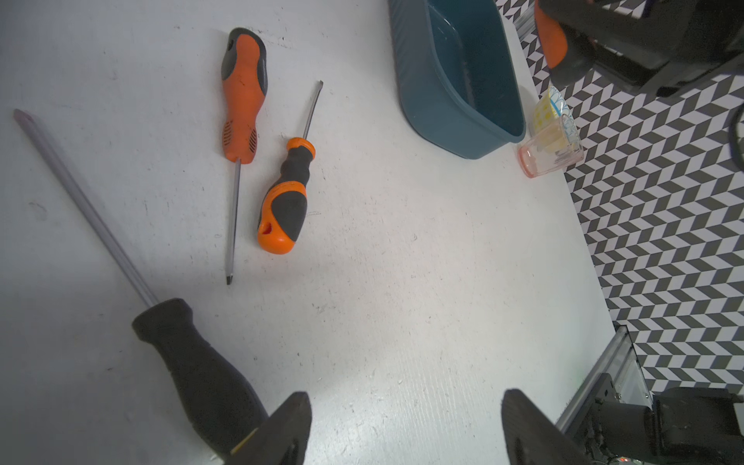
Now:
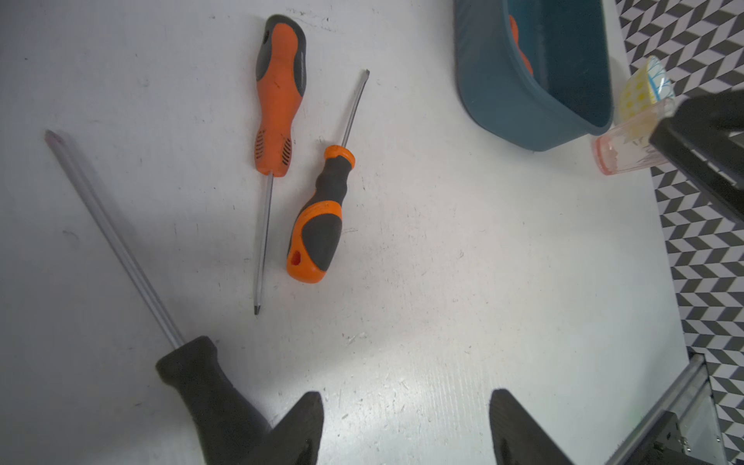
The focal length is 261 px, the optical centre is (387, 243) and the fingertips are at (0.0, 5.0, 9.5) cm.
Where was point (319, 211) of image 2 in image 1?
[286, 188]
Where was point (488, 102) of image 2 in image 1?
[427, 116]
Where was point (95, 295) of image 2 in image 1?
[62, 262]
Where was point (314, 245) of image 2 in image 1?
[283, 217]
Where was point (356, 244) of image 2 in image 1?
[321, 225]
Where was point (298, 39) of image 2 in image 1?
[260, 49]
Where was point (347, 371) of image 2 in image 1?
[318, 338]
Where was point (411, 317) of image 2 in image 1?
[375, 290]
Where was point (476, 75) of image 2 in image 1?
[415, 94]
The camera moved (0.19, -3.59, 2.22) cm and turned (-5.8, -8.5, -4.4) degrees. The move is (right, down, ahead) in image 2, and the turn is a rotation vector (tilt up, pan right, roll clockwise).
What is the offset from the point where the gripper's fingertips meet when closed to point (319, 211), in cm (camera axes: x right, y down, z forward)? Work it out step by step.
Match in image 1: (286, 188)
Lens distortion: small
Corrected for the turn = (286, 188) rotated by (5.8, 8.5, 4.4) degrees = (332, 157)
Parallax in y = 157 - 211 = -54 px
Pixels from centre = 157 - 243 = -86 px
Depth = (focal length × move down - pixels from centre × move ahead) / parallax = (261 × (-3.59) - (-86) × 2.22) / (-54) = (-936.99 - (-190.92)) / (-54) = -746.07 / (-54) = 13.8 cm
Right of the camera = (x - centre x) × depth / focal length = (319 - 387) × 13.8 / 261 = -3.6 cm
Down from the camera = (y - centre y) × depth / focal length = (211 - 243) × 13.8 / 261 = -1.7 cm
From the fingertips = (right, down, depth) - fingertips = (-3.6, -1.7, 13.8) - (0.0, 5.0, 9.5) = (-3.6, -6.7, 4.3) cm
Between the fingers? no
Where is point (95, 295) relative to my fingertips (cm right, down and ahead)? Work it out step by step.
Match in image 1: (62, 262)
Lens distortion: small
Corrected for the turn = (62, 262) rotated by (5.8, 8.5, 4.4) degrees = (146, 215)
Parallax in y = 215 - 295 = -80 px
Pixels from centre = 215 - 243 = -28 px
Depth = (focal length × move down - pixels from centre × move ahead) / parallax = (261 × (-3.59) - (-28) × 2.22) / (-80) = (-936.99 - (-62.16)) / (-80) = -874.83 / (-80) = 10.9 cm
Right of the camera ≈ -12.3 cm
Down from the camera ≈ 2.0 cm
From the fingertips = (right, down, depth) - fingertips = (-12.3, 2.0, 10.9) - (0.0, 5.0, 9.5) = (-12.3, -3.0, 1.4) cm
Between the fingers? no
